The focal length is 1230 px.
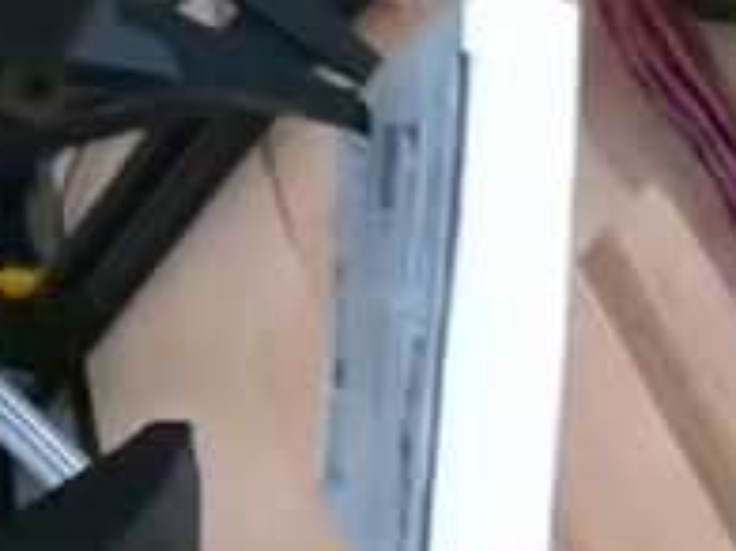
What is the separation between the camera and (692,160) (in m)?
0.447

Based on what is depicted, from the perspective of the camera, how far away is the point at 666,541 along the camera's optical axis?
0.407 m

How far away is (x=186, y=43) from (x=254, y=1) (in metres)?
0.019

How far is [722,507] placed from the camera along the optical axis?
394 millimetres

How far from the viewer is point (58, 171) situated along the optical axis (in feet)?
2.745

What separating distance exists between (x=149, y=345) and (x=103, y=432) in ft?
0.203

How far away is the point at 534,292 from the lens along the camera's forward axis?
0.160 meters

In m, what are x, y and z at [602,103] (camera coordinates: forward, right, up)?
(0.492, 0.094, 0.069)

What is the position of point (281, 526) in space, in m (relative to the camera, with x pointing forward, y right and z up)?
(0.569, -0.040, -0.116)

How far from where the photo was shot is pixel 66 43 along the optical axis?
226 mm

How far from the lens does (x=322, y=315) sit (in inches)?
23.37

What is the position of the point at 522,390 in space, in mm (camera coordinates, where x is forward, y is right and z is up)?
(159, 20, -15)

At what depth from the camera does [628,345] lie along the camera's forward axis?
1.457 feet

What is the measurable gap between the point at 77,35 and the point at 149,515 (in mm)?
159

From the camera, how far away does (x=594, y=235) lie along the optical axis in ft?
1.547
